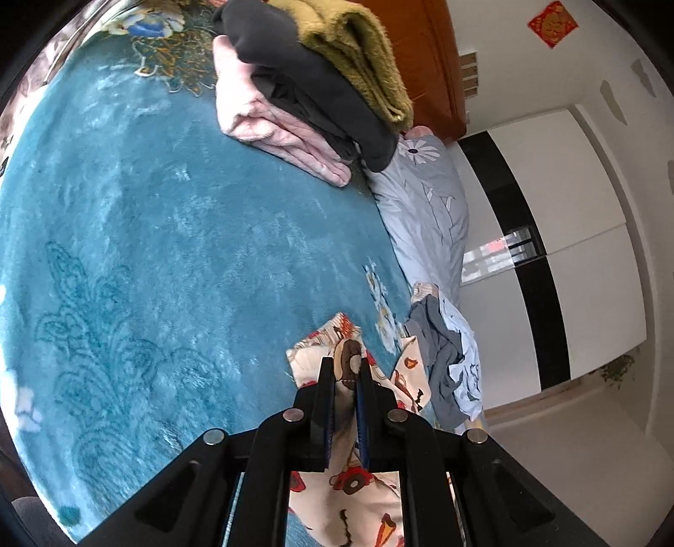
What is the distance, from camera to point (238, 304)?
183mm

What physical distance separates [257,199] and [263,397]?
0.188 m

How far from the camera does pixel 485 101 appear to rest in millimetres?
1160

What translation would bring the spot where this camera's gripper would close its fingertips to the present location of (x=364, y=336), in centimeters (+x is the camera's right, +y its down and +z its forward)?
(3.5, 2.1, 23.4)

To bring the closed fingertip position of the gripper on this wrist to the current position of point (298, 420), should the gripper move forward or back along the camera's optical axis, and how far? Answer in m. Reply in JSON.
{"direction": "back", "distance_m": 0.054}

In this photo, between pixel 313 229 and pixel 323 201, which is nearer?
pixel 313 229

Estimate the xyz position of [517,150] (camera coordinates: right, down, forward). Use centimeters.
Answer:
(135.1, -111.6, 139.1)

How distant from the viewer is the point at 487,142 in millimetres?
1493

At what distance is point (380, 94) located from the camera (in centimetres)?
24.6

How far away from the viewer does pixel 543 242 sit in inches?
55.97

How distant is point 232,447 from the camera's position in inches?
2.62

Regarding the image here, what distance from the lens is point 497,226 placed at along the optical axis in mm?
1570

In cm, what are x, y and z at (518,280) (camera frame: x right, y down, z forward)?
(127.7, -11.4, 154.5)

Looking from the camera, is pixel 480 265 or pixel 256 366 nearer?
pixel 256 366

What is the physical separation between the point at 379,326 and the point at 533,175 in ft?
6.279

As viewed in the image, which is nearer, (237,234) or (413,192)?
(237,234)

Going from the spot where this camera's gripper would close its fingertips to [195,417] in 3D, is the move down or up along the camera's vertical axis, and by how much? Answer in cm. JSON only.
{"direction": "down", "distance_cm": 3.6}

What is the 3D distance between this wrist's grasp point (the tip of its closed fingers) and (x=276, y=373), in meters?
0.085

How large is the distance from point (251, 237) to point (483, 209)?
73.41 inches

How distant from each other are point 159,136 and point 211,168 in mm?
61

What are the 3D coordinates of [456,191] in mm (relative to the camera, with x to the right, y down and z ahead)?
(521, -475, 1018)

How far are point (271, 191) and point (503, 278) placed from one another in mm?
1821

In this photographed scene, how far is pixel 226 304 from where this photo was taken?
0.174 m

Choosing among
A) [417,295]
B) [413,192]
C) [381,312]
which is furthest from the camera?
[413,192]

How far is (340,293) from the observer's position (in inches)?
13.53

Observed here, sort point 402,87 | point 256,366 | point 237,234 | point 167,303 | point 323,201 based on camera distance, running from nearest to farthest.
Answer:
point 167,303 < point 256,366 < point 237,234 < point 402,87 < point 323,201

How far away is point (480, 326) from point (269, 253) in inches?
72.94
